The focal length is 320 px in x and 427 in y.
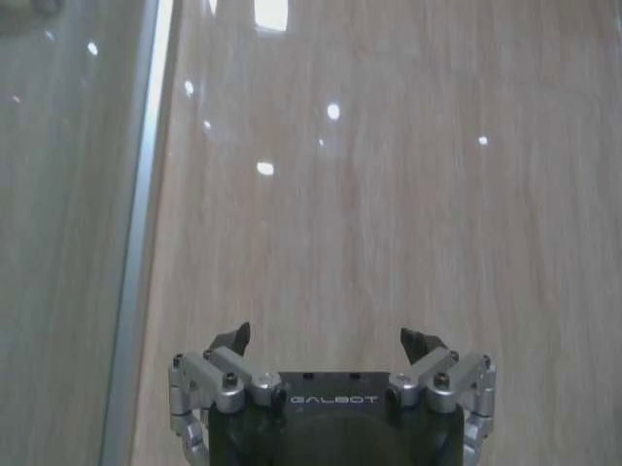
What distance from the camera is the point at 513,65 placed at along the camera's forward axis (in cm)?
73.5

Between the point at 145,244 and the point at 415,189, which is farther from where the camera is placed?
the point at 415,189

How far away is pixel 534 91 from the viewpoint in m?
0.735

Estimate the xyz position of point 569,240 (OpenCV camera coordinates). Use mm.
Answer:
(561, -4, 681)

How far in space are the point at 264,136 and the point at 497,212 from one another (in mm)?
499

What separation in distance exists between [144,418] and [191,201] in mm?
266

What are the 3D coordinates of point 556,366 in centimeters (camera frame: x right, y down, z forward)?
(47.9, 18.3, 61.3)

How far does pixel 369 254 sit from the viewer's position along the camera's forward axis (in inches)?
23.20

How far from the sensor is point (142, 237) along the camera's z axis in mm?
501

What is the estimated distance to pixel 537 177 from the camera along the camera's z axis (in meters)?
0.697

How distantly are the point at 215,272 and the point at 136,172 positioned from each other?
17.0cm

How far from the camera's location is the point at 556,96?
2.439ft

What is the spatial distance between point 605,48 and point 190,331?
1.101 metres

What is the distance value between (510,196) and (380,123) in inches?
12.29

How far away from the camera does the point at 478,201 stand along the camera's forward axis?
659mm

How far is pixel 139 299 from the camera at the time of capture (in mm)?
499

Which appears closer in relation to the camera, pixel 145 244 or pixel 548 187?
pixel 145 244

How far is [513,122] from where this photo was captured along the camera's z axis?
71.0 cm

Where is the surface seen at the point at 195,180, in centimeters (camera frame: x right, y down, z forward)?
(-20.9, -8.2, 55.4)

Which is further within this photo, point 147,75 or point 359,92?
point 359,92

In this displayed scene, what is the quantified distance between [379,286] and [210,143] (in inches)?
14.51
